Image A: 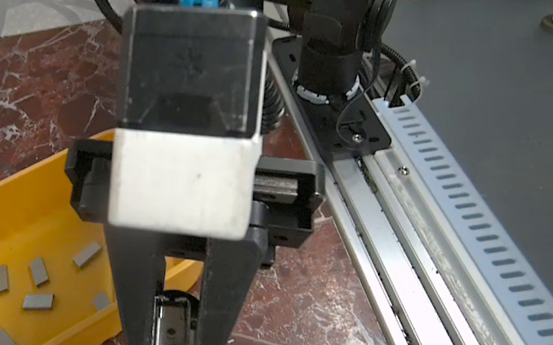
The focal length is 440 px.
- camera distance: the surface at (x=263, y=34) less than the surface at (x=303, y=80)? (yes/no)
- Yes.
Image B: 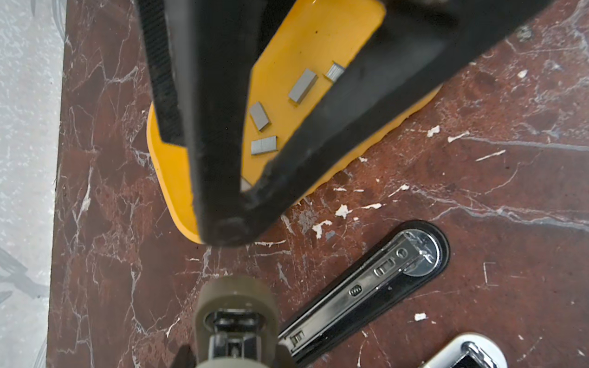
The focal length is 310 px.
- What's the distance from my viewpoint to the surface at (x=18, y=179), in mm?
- About 460 millimetres.
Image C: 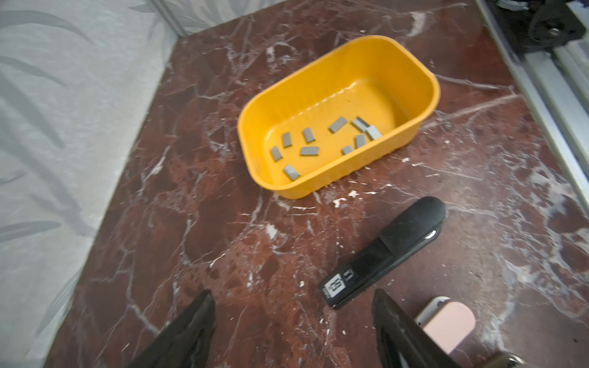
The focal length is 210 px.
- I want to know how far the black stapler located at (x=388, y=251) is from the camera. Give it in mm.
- About 197 millimetres.
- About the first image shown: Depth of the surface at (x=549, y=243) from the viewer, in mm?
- About 459 millimetres.
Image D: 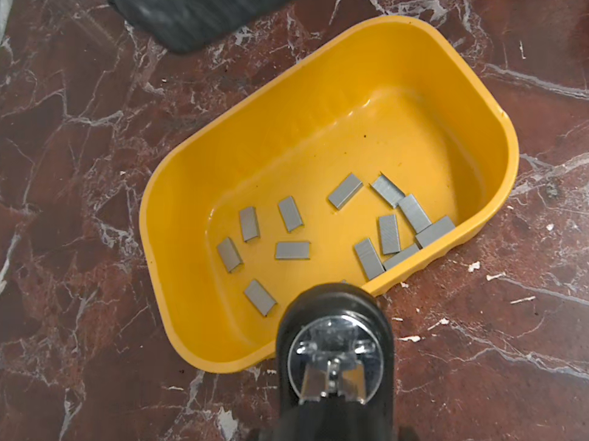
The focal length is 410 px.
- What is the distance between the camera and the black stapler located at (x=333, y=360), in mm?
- About 109 millimetres.
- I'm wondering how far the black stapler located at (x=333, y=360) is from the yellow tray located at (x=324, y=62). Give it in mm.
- About 240 millimetres.
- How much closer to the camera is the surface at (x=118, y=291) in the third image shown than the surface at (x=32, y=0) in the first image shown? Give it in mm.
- 323 millimetres.
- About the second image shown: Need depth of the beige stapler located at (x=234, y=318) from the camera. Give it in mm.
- About 93 millimetres.
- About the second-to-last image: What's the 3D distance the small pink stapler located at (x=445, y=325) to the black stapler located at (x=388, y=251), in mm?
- About 68 millimetres.
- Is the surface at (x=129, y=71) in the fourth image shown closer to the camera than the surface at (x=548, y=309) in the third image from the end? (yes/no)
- No.
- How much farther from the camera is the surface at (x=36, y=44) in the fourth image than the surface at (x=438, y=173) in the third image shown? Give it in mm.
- 308 millimetres.
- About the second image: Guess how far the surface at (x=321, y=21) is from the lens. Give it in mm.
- About 289 millimetres.
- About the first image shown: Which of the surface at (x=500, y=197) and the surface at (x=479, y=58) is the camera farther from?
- The surface at (x=479, y=58).
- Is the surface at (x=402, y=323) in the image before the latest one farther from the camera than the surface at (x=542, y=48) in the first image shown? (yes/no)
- No.
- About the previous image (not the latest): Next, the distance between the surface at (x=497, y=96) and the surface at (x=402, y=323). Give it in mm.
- About 347 millimetres.
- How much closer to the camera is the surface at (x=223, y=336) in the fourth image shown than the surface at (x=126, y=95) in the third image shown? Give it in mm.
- 217 millimetres.
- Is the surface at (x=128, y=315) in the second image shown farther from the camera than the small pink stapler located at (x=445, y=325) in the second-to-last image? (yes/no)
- Yes.
